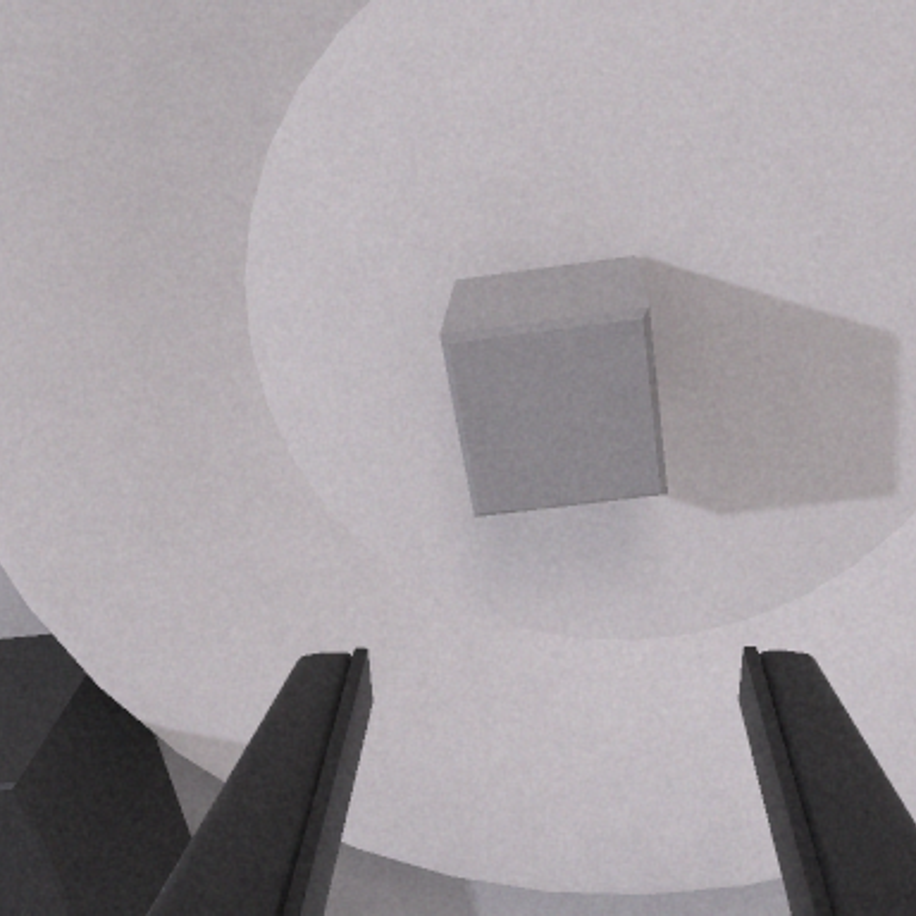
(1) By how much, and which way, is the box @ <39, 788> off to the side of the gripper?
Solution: Left 3.6in.
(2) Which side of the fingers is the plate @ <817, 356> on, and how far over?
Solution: Right 1.9in.
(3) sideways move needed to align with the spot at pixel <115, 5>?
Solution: Left 2.6in.
